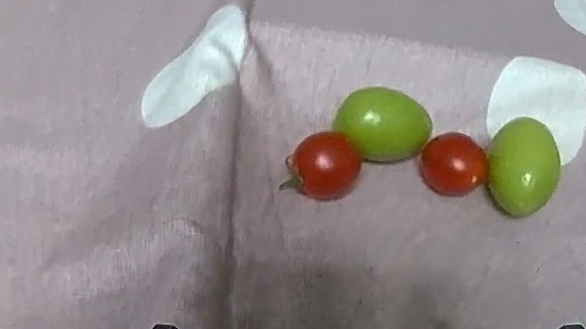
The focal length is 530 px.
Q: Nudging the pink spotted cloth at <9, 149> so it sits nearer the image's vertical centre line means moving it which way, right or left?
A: right
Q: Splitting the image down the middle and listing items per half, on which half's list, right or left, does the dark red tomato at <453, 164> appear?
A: right
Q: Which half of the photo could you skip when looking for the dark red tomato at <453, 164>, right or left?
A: left
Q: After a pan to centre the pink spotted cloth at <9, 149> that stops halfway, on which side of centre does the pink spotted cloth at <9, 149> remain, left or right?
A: left
